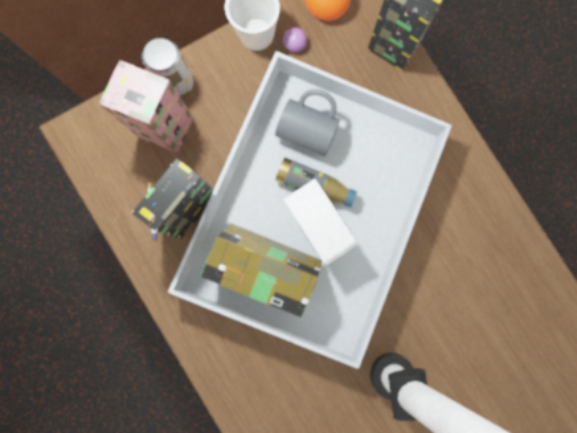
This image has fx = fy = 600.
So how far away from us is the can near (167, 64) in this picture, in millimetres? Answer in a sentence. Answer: Judging by eye, the can near (167, 64) is 878 millimeters from the camera.
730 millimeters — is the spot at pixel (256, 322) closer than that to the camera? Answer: No
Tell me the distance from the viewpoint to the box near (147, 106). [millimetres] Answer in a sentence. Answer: From where the picture was taken, the box near (147, 106) is about 805 millimeters away.
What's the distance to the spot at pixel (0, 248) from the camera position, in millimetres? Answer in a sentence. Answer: The image puts the spot at pixel (0, 248) at a depth of 1714 millimeters.
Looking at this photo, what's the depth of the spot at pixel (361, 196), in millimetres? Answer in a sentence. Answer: In this image, the depth of the spot at pixel (361, 196) is roughly 990 millimeters.
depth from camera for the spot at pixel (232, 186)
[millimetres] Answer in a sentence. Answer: The depth of the spot at pixel (232, 186) is 993 millimeters.
